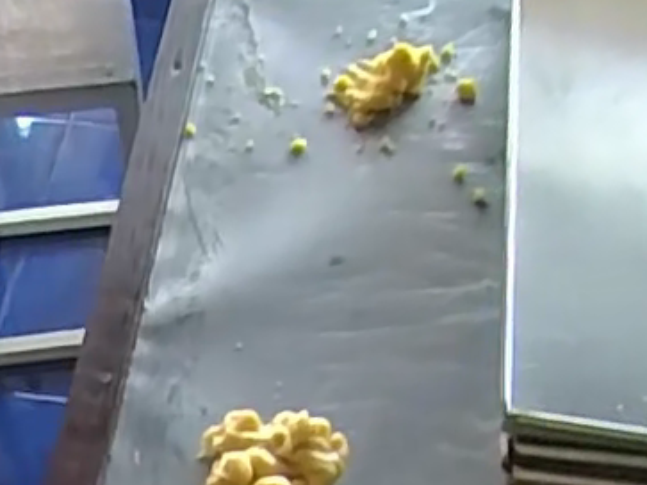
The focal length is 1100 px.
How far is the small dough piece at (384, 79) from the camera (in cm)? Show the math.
Opposite edges: (335, 107), (439, 57)
Physical size ≈ 9.6 cm
Size in the image = √((439 - 335)² + (107 - 57)²) = 115 px
Distance = focal length · physical size / size in the image = 1100 · 9.6 / 115 = 91.8 cm
